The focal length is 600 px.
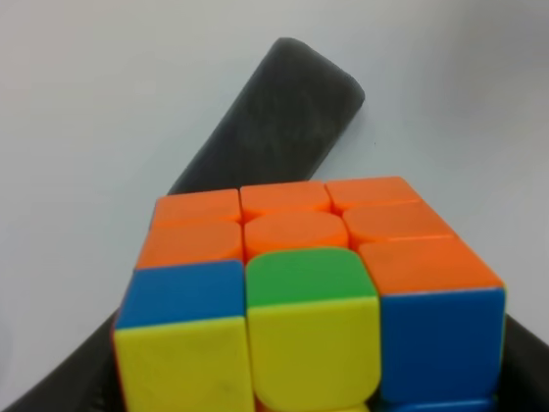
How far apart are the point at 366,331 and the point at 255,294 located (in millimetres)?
16

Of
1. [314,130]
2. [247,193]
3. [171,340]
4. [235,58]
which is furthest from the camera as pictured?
[235,58]

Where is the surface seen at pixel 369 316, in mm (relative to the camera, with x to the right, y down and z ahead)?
(13, 15, 81)

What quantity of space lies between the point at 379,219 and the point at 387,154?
227 millimetres

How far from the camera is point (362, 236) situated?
10.1 cm

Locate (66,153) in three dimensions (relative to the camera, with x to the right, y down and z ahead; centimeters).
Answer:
(-11.5, -2.9, 33.4)

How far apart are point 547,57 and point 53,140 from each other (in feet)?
0.91

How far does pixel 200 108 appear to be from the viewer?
13.17 inches

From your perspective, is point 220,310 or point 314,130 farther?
point 314,130

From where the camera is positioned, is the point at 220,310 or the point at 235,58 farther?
the point at 235,58

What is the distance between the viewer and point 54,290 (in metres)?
0.33

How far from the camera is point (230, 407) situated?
83 millimetres

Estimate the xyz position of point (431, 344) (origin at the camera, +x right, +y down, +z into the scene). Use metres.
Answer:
(0.022, 0.019, 0.084)

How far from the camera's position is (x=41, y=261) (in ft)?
1.07

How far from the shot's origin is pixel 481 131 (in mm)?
327

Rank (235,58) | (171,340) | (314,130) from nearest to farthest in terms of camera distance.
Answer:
(171,340) < (314,130) < (235,58)

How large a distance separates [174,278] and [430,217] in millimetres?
46

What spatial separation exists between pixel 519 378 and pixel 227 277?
0.04m

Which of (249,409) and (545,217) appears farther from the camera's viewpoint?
(545,217)

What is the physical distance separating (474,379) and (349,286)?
0.02 meters

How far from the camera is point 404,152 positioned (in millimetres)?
328

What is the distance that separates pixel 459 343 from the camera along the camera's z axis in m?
0.08

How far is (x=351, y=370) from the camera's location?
8.4 centimetres
